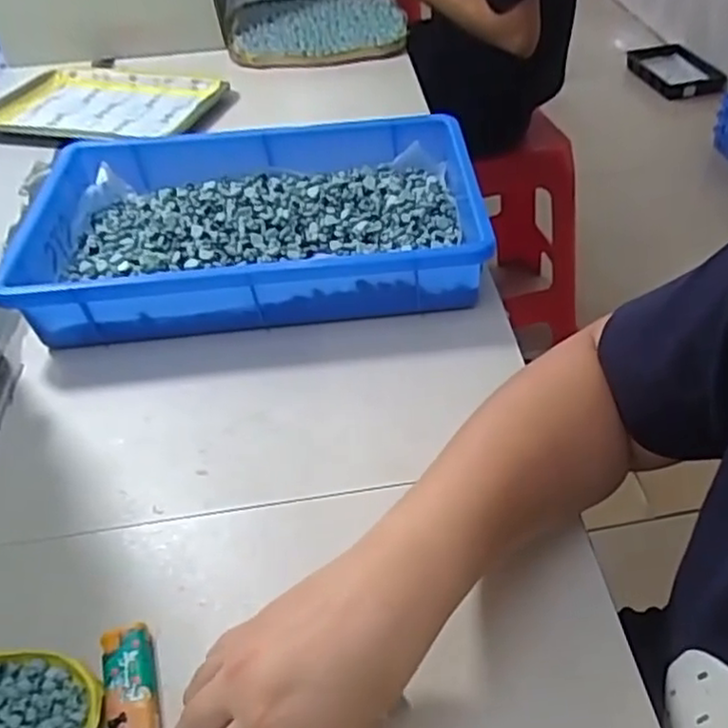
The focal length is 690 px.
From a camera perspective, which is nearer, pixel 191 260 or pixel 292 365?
pixel 292 365

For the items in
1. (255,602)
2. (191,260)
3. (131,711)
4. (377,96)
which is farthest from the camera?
(377,96)

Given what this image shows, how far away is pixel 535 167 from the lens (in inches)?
57.07

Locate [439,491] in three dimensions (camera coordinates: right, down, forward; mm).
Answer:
(36, 61, 320)

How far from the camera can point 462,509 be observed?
30.8 cm

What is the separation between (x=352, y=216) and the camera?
652 millimetres

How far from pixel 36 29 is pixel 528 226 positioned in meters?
1.085

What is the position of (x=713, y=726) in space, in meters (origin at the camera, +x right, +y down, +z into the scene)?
(0.152, 0.158, 0.269)

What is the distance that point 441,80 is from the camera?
1.673m

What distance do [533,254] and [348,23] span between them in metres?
0.988

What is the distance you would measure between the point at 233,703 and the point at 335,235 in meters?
0.452

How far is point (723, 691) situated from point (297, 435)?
304 mm

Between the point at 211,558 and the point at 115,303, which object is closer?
the point at 211,558

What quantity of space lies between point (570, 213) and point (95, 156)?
3.884 ft

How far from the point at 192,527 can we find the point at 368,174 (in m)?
0.402

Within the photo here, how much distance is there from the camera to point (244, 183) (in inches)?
27.60

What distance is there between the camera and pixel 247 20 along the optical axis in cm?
112.5

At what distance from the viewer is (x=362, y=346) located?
54.7 centimetres

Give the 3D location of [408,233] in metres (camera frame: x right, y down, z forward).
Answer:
(0.042, -0.111, 0.614)

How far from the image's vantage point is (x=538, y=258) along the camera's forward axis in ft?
6.398

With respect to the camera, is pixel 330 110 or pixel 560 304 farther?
pixel 560 304

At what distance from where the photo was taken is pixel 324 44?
104.8 centimetres

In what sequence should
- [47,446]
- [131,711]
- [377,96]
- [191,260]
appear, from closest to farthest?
[131,711] < [47,446] < [191,260] < [377,96]
